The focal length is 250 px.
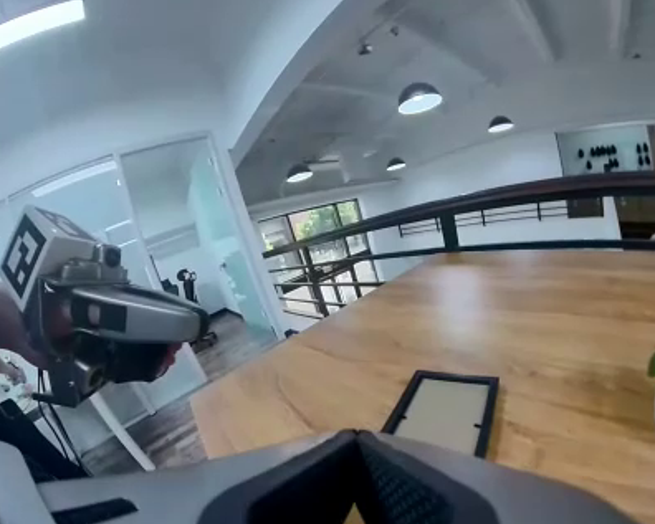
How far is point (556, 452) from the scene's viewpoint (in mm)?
128

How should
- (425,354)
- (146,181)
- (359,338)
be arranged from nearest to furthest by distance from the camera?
(425,354) → (359,338) → (146,181)

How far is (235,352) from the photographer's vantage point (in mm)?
2726

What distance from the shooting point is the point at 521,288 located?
1.513ft

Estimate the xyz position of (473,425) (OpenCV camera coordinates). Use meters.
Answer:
(0.149, 0.163, 0.193)

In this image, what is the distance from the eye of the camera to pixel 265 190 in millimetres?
4843

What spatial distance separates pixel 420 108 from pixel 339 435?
3.36m

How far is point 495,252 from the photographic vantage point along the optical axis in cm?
78.0

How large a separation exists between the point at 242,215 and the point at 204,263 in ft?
6.35

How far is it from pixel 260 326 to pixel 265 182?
297.2 cm

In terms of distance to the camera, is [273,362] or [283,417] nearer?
[283,417]

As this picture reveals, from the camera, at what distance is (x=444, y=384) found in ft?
0.88

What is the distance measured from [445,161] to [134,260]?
6319mm

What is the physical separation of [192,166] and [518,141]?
19.156 ft

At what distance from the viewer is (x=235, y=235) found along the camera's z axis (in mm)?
2620

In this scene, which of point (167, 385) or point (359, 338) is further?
point (167, 385)

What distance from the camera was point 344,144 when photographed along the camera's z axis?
521.8cm

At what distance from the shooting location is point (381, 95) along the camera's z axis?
3891 millimetres

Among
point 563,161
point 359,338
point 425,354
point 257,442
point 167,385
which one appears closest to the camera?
point 257,442

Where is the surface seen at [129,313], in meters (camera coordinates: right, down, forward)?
(-0.138, 0.030, 0.149)

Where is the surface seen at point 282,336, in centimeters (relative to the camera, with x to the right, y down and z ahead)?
(-52.4, 82.4, 271.4)

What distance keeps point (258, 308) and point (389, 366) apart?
2632 millimetres
